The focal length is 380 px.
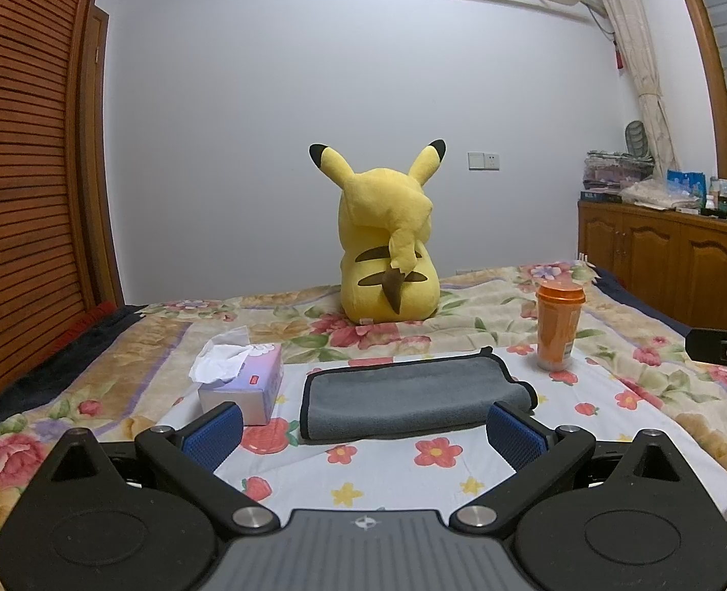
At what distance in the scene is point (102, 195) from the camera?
1.61 metres

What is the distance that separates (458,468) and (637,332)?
632mm

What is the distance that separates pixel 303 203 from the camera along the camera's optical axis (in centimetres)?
181.5

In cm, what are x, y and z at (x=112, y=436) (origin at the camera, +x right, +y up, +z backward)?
(-36.8, -19.9, -43.6)

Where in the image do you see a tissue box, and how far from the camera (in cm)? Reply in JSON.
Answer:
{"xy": [244, 380], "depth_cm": 47.3}

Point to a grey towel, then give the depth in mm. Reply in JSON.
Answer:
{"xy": [404, 397], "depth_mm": 501}

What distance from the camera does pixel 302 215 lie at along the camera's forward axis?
183.0 cm

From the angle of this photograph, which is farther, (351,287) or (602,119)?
(602,119)

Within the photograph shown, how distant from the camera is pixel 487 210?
1.89m

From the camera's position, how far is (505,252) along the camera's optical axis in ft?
6.43

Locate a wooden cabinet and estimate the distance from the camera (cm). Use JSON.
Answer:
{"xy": [679, 265], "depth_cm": 115.9}

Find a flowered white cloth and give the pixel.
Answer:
(593, 423)

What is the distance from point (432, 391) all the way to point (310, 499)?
246 millimetres

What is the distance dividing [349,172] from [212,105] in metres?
1.19

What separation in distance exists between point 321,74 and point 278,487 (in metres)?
1.84

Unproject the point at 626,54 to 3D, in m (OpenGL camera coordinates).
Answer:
(1.433, 1.367, -1.387)

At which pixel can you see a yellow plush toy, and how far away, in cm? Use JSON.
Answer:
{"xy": [386, 250], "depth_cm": 85.9}

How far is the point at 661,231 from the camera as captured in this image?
49.47 inches

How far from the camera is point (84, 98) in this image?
0.72m

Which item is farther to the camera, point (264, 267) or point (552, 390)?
point (264, 267)

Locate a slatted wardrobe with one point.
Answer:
(12,168)

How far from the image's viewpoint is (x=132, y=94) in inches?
61.35

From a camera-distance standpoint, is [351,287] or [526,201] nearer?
[351,287]
